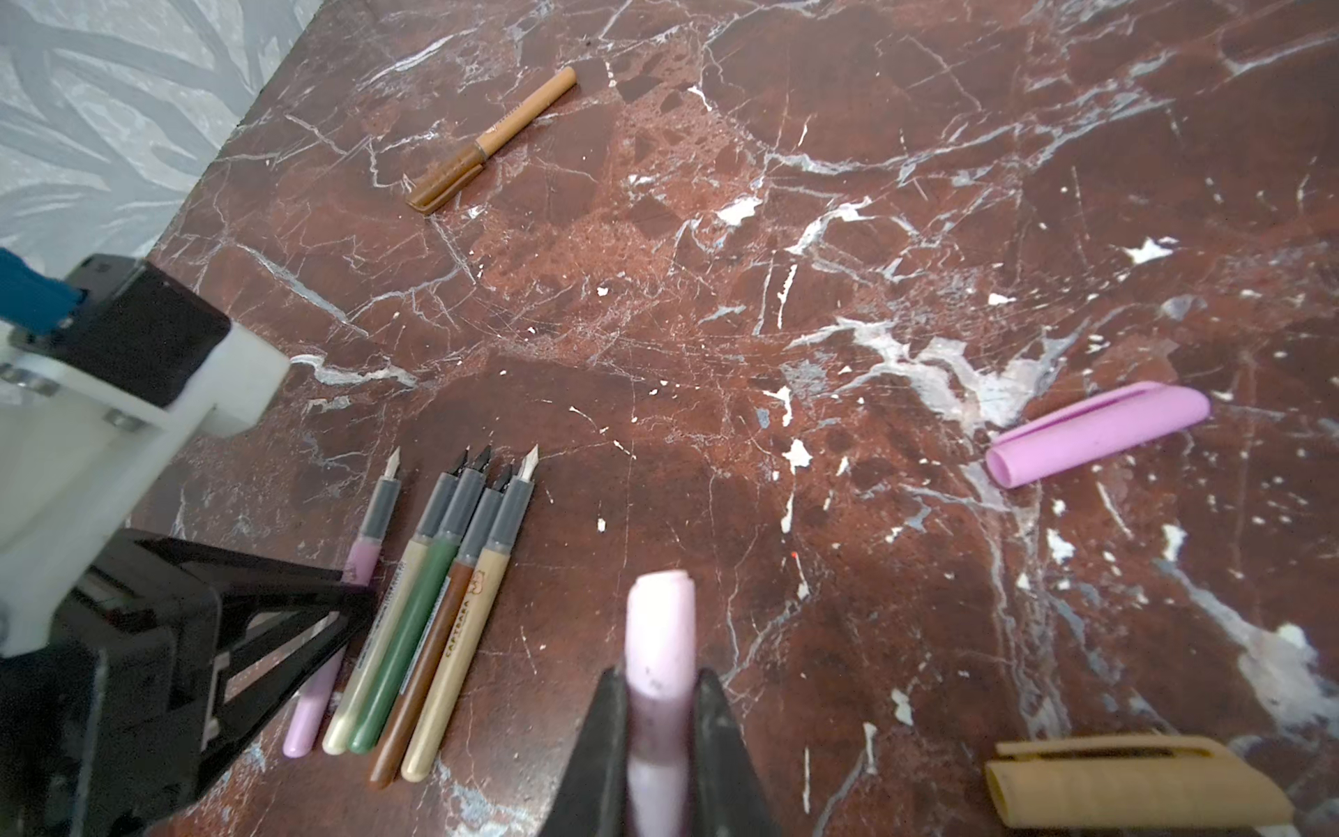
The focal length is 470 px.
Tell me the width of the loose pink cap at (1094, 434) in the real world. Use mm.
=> 20 millimeters
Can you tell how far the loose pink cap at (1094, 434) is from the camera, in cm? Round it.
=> 15 centimeters
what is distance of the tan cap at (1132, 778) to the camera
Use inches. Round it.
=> 5 inches
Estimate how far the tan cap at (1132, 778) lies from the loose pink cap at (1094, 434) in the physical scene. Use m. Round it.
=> 0.09 meters
